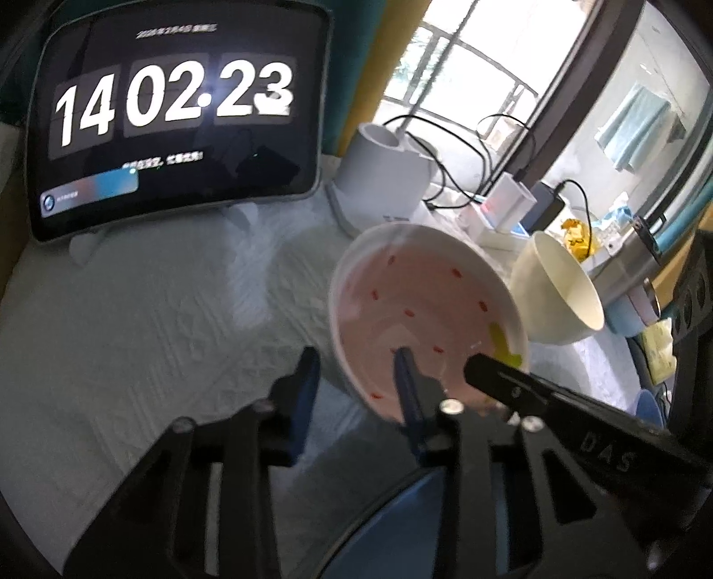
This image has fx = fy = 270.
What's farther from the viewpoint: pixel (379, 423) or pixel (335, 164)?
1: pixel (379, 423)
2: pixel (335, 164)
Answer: 2: pixel (335, 164)
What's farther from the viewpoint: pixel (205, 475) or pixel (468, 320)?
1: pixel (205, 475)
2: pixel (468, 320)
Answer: 2: pixel (468, 320)
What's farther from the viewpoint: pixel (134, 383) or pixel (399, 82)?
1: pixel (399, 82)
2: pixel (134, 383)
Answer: 1: pixel (399, 82)
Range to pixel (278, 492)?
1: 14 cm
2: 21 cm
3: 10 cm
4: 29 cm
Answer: 3: 10 cm
